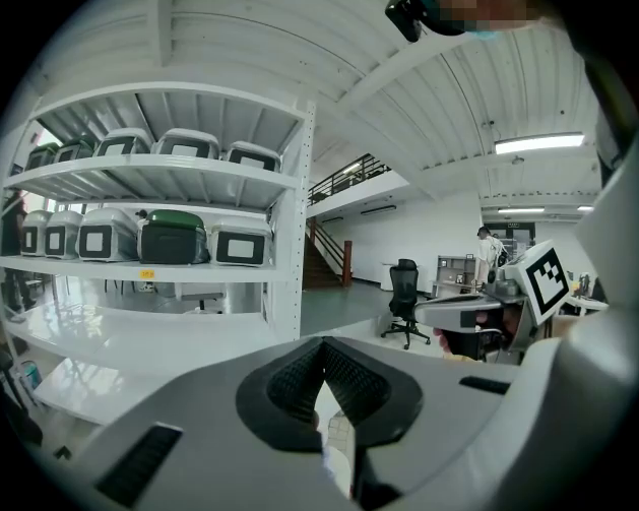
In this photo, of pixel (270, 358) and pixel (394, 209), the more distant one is pixel (394, 209).
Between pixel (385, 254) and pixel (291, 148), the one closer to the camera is pixel (291, 148).
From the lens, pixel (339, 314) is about 2.1 metres away.
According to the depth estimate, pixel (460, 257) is 2.6 metres from the camera.
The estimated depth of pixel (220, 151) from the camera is 0.9 metres.
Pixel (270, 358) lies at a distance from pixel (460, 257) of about 4.0 metres.
